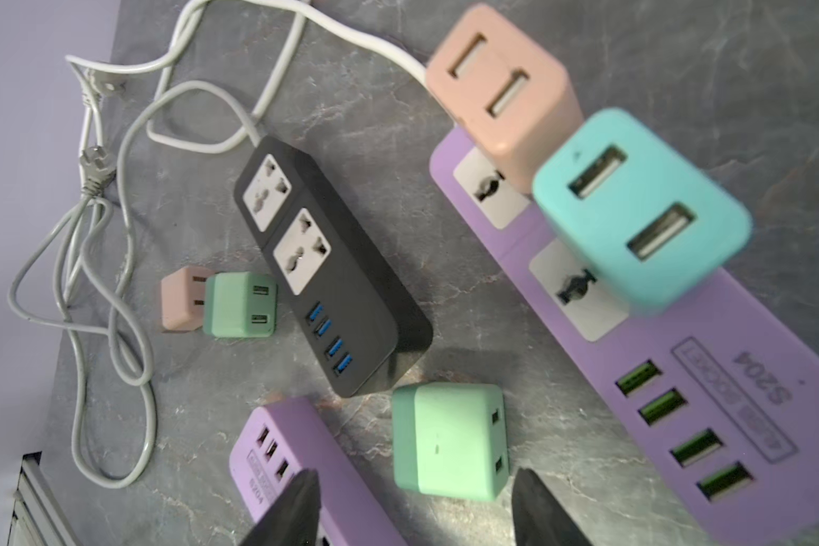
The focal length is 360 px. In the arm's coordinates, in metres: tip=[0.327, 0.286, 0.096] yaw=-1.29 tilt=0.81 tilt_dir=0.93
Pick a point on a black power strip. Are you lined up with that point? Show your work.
Black power strip: at (335, 266)
Where the gripper would land if lowered vertically: (483, 442)
Gap right in the image ≈ -0.075 m
Gap up in the image ≈ 0.074 m
Image right, in the arm's axes = (cos(yaw), sin(yaw)) = (cos(-1.29), sin(-1.29)) = (0.277, -0.961)
Image up, in the arm's axes = (-sin(yaw), cos(yaw)) = (0.961, 0.277)
Move = gap right × image right + gap up × image up = -0.075 × (0.277, -0.961) + 0.074 × (0.961, 0.277) = (0.050, 0.093) m
New position = tip + move = (0.327, 0.286) + (0.050, 0.093) = (0.377, 0.379) m
Distance to move = √(0.050² + 0.093²) = 0.106 m
Lined up (within 0.02 m)? 0.106 ≥ 0.02, so no
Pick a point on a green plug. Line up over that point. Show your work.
Green plug: at (445, 441)
Where the gripper would land if lowered vertically: (483, 442)
Gap right in the image ≈ -0.017 m
Gap up in the image ≈ 0.000 m
Image right, in the arm's axes = (cos(yaw), sin(yaw)) = (cos(-1.29), sin(-1.29)) = (0.277, -0.961)
Image up, in the arm's axes = (-sin(yaw), cos(yaw)) = (0.961, 0.277)
Move = gap right × image right + gap up × image up = -0.017 × (0.277, -0.961) + 0.000 × (0.961, 0.277) = (-0.005, 0.016) m
New position = tip + move = (0.327, 0.286) + (-0.005, 0.016) = (0.322, 0.302) m
Distance to move = √((-0.005)² + 0.016²) = 0.017 m
Lined up before moving (within 0.02 m)? 0.017 < 0.02, so yes
